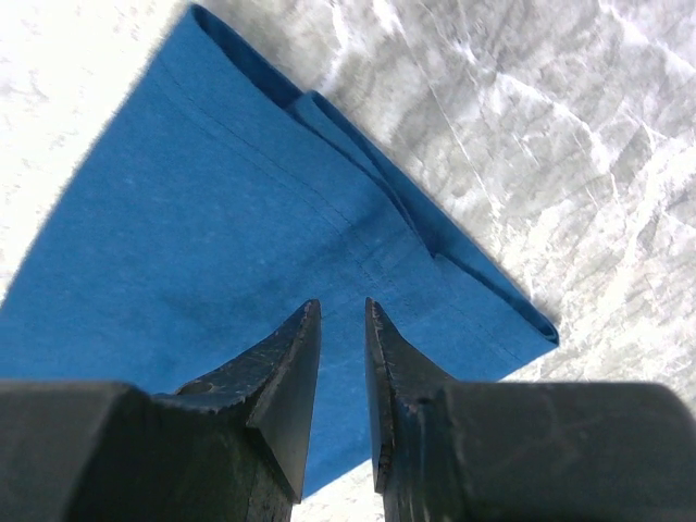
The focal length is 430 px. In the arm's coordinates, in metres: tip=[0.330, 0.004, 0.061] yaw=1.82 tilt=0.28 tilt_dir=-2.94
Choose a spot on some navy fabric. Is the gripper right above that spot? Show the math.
Navy fabric: at (228, 201)
Where the gripper would land: (344, 250)
Offset right in the image ≈ -0.046 m
Offset up in the image ≈ 0.021 m
Image right, in the arm's axes = (cos(yaw), sin(yaw)) = (cos(1.82), sin(1.82)) = (-0.247, 0.969)
Image up, in the arm's axes = (-sin(yaw), cos(yaw)) = (-0.969, -0.247)
Move = offset right × image right + offset up × image up = -0.046 × (-0.247, 0.969) + 0.021 × (-0.969, -0.247) = (-0.009, -0.050) m
Goal = tip + move = (0.330, 0.004) + (-0.009, -0.050) = (0.321, -0.046) m
Length of the move = √((-0.009)² + (-0.050)²) = 0.051 m
Lined up (within 0.02 m)? 0.051 ≥ 0.02, so no
